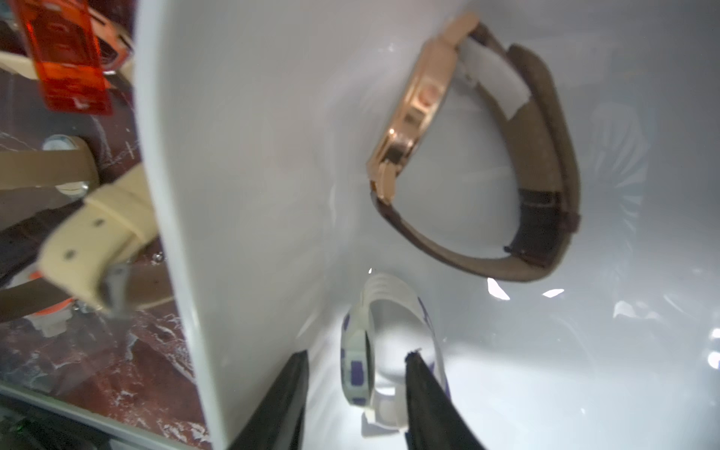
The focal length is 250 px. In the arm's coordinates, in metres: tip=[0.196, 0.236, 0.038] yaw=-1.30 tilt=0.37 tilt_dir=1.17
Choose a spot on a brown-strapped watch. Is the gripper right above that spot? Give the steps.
Brown-strapped watch: pixel (511, 78)
Where the gripper would land: (355, 365)
Offset right in the picture ≈ 0.041 m
Offset up in the picture ≈ 0.090 m
Picture right, in the arm's axes = (cos(yaw), sin(yaw)) = (cos(-1.30), sin(-1.30)) = (0.267, -0.964)
Picture up, in the arm's axes = (-sin(yaw), cos(yaw)) = (0.964, 0.267)
Move = offset right × picture right + offset up × picture up = 0.041 × (0.267, -0.964) + 0.090 × (0.964, 0.267) = (0.098, -0.015) m
New position = tip + move = (0.196, 0.236) + (0.098, -0.015) = (0.294, 0.221) m
Distance to move = √(0.098² + (-0.015)²) = 0.099 m
Lined up (within 0.02 m)? 0.099 ≥ 0.02, so no
